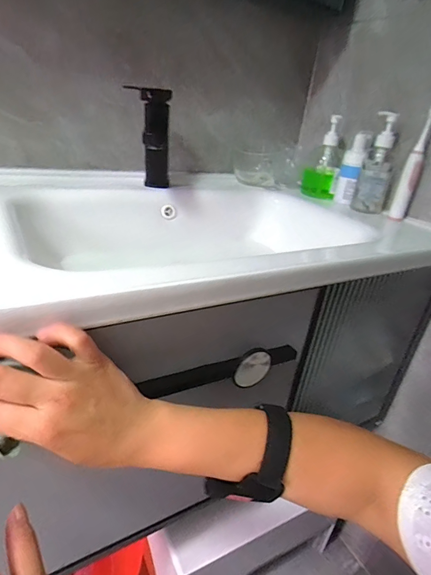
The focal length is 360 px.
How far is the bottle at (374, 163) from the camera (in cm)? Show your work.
Opposite edges: (395, 113), (365, 213)
Real size ~ 20.0 cm
Apparent size = sqrt((395 - 365)**2 + (213 - 113)**2) = 104 px
Depth = focal length * real size / apparent size = 360 * 20.0 / 104 = 69.2 cm
